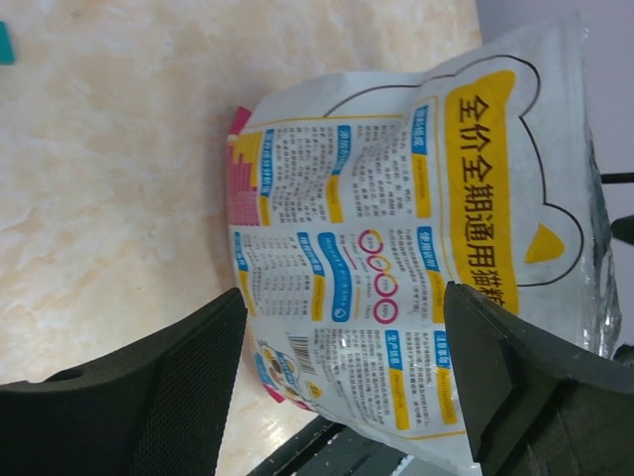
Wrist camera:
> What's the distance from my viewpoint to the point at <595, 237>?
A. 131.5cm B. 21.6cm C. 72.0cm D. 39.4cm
B
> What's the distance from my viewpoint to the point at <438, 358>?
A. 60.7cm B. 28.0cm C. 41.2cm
B
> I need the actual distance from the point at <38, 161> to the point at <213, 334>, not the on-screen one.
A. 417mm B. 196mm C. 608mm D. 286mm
D
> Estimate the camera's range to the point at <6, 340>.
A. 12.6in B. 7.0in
A
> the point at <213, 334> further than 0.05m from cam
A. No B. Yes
B
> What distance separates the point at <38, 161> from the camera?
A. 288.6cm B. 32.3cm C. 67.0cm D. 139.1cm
B
